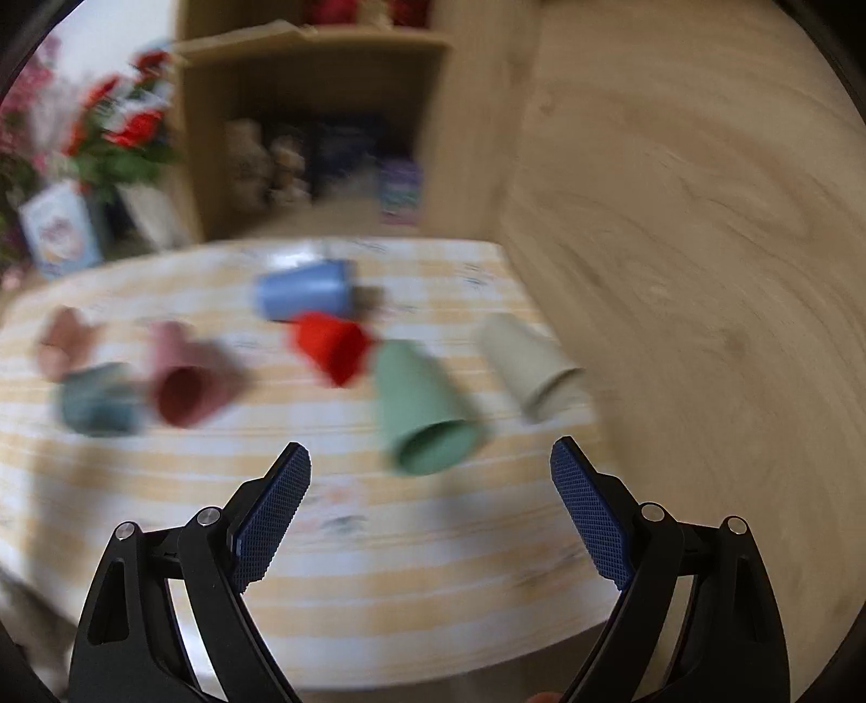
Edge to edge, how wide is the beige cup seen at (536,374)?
6 cm.
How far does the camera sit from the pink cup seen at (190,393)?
26 cm.
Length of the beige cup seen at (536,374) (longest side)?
12 cm.
